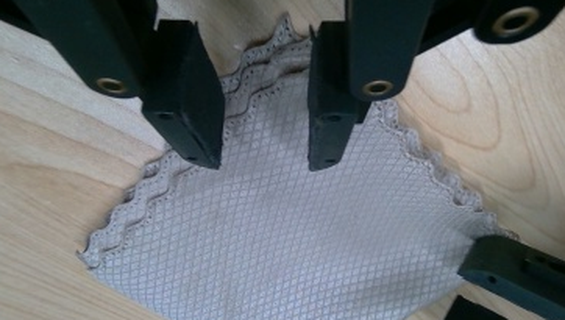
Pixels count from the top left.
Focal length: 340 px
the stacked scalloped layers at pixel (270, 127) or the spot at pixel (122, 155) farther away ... The spot at pixel (122, 155)
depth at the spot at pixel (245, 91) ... 10.1 cm
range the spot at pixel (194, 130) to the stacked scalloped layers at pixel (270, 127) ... 2.8 cm
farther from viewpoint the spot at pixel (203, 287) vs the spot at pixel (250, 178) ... The spot at pixel (203, 287)
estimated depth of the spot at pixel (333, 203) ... 12.0 cm
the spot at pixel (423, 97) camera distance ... 11.4 cm
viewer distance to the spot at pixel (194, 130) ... 7.7 cm
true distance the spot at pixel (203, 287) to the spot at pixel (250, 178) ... 5.5 cm
